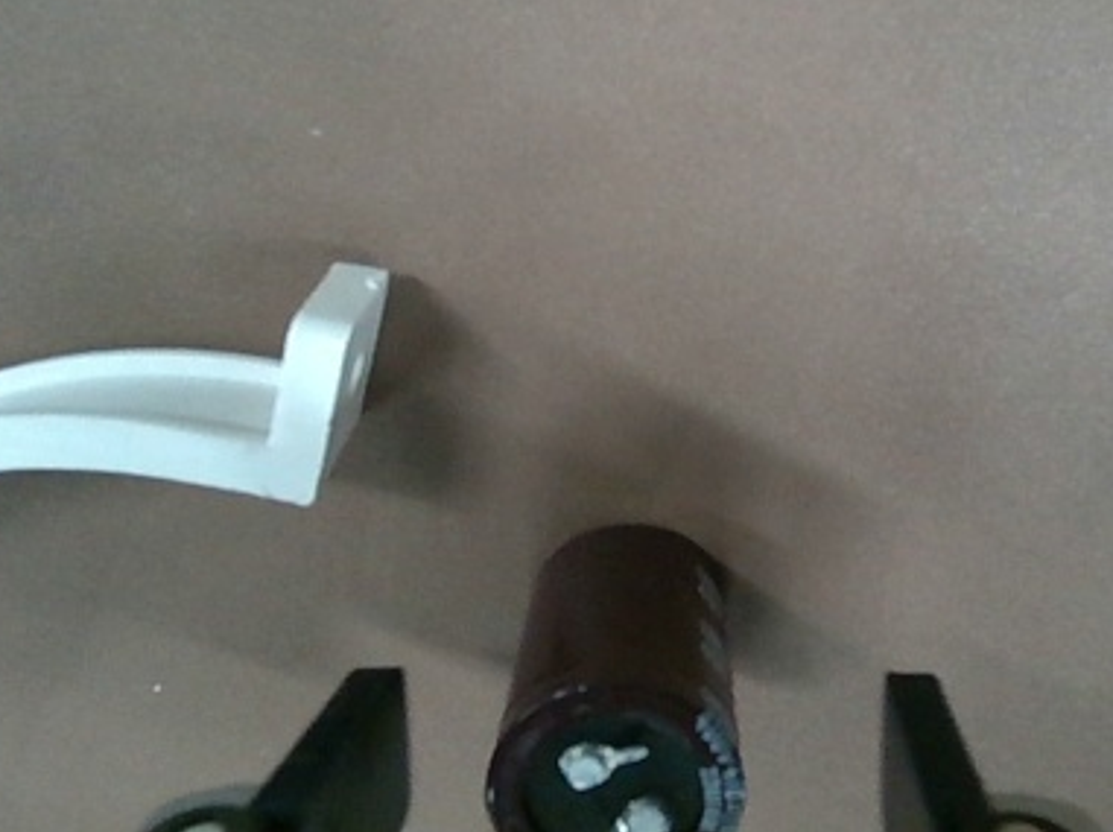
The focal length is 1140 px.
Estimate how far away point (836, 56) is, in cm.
14.7
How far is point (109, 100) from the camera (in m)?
0.146
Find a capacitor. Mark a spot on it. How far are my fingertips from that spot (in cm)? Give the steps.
Where the fingertips would meet: pixel (642, 761), depth ≈ 16.4 cm
Capacitor: pixel (620, 716), depth ≈ 12.2 cm
Forward = object depth - fingertip depth = 12.2 - 16.4 = -4.2 cm
Right of the fingertips ≈ 0.0 cm
Down from the fingertips ≈ -2.1 cm
Distance = sqrt(forward^2 + right^2 + down^2) = sqrt((-4.2)^2 + 0.0^2 + (-2.1)^2) = 4.7 cm
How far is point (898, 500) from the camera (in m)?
0.163
